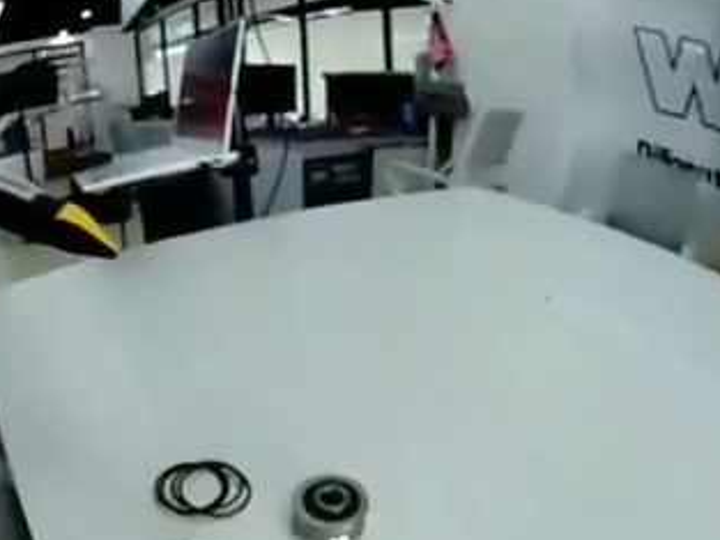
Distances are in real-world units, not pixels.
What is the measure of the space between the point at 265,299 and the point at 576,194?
228.3cm

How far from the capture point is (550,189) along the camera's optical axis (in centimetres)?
244.5

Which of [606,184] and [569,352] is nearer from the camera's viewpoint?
[569,352]

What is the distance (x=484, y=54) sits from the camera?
2.427 metres

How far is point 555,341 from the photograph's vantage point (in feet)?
1.609

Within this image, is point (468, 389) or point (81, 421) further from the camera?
point (468, 389)

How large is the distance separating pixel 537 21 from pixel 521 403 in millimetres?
2473

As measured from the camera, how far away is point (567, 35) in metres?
2.156

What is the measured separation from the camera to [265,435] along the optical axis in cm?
31.5

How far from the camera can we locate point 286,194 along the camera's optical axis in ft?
6.979

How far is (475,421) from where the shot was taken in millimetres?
351

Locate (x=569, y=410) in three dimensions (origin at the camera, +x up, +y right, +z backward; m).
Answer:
(-0.108, 0.183, -0.375)

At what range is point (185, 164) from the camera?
2.399ft

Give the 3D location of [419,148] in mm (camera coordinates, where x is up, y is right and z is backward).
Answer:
(627, 326, -2462)

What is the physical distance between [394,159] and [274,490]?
7.234 feet

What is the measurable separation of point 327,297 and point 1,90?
3.265 metres

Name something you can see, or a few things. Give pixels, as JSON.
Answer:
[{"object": "rings", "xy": [203, 486]}]
